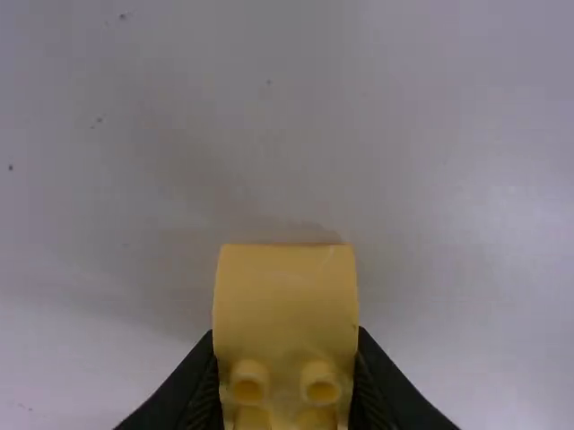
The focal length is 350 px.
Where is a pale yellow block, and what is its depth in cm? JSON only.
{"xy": [285, 305], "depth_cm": 7.7}
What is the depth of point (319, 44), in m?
0.07
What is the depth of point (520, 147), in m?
0.08
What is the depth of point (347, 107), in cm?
7.1
